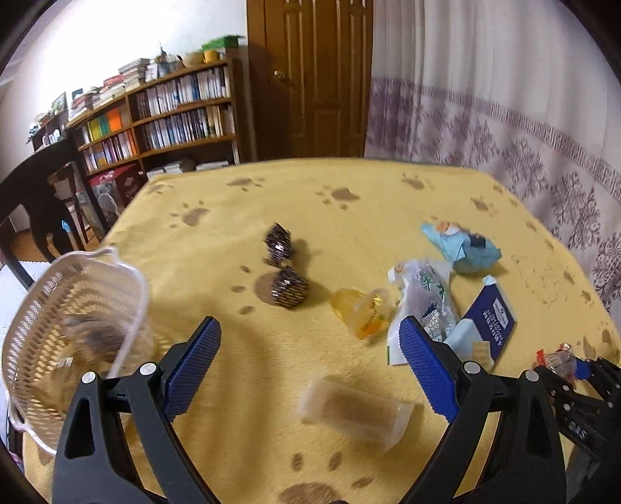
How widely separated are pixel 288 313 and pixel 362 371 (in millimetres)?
81

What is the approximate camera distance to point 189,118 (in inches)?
50.08

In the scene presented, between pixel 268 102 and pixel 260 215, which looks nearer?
pixel 260 215

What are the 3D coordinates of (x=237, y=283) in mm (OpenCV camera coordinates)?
(-70, 29, 229)

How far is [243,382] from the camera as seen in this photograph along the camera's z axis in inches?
6.21

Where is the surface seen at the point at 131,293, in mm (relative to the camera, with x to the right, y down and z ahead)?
(-144, 32, 154)

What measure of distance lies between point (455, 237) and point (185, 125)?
1703mm

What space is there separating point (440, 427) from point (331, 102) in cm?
172.7

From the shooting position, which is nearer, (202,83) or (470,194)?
(470,194)

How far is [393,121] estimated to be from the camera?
1132 mm

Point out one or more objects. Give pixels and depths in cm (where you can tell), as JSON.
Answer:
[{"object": "patterned curtain", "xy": [504, 116]}, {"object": "white lattice basket", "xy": [58, 310]}, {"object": "white-green packet", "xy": [422, 298], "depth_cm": 17.6}, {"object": "dark chair", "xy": [35, 209]}, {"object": "wooden door", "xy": [310, 78], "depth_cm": 127.7}, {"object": "bookshelf", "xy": [163, 113], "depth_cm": 119.0}]

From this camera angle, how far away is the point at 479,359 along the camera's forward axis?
0.138m

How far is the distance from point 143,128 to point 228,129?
70.8 cm

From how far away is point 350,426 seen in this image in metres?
0.133

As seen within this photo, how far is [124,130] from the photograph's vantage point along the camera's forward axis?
4.043ft

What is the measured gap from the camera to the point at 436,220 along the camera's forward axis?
0.309 meters

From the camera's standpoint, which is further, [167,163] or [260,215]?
[167,163]

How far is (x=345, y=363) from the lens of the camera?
170mm
